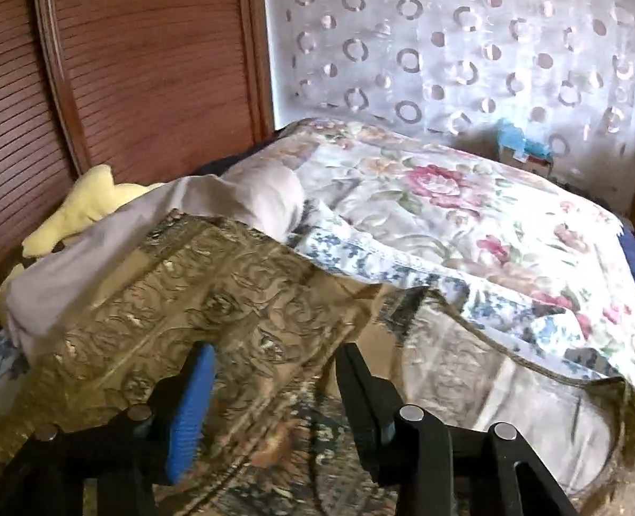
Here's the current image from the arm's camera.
Q1. The bed at x=462, y=203 and pixel x=20, y=205: which of them is farther from the lens?
A1. the bed at x=462, y=203

Q2. What's the z-distance of the gold patterned cloth at x=224, y=309 from the camera in inches? A rough figure will do.
A2. 8in

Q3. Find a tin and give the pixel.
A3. no tin in view

Q4. Compute the norm of the vector from pixel x=388, y=8 to pixel x=464, y=44. Answer in inches. A rough figure will do.
A4. 17in

Q5. Tell me how far it is between pixel x=352, y=390 and pixel x=111, y=254. Answer in inches. A rough figure will do.
A5. 9in

